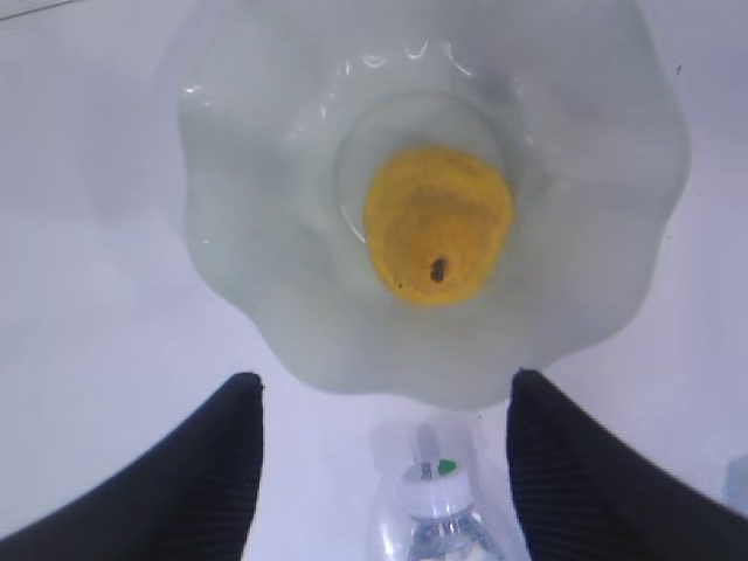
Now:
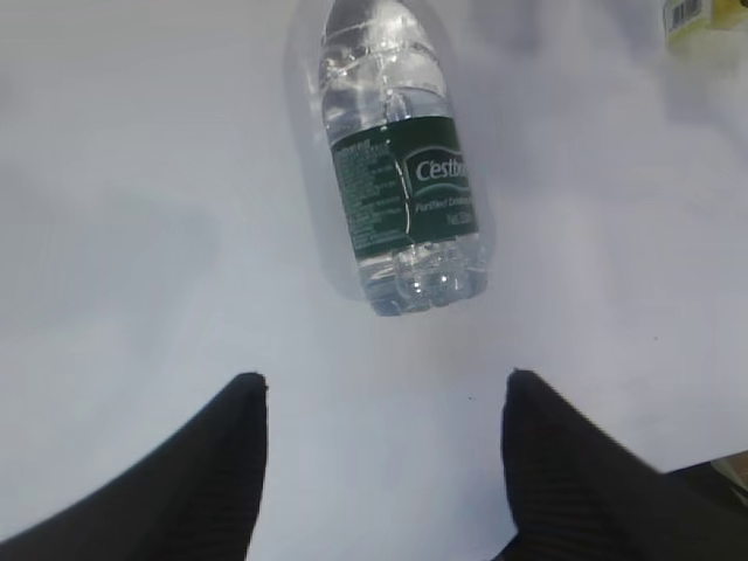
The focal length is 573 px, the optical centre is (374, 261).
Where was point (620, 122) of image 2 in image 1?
out of view
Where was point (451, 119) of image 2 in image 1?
out of view
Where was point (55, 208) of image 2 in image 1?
out of view
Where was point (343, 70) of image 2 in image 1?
out of view
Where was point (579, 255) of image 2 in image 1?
out of view
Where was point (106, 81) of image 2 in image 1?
out of view
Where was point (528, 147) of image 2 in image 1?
out of view
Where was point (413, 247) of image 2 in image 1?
out of view
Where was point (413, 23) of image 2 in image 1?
out of view
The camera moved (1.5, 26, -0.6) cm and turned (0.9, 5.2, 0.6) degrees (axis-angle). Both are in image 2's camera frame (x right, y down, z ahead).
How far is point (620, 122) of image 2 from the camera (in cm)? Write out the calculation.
In image 1: out of view, so can't triangulate
Depth by eye ≈ 30.7 cm
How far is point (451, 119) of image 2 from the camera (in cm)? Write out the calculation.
In image 1: out of view, so can't triangulate
Depth by eye ≈ 25.9 cm
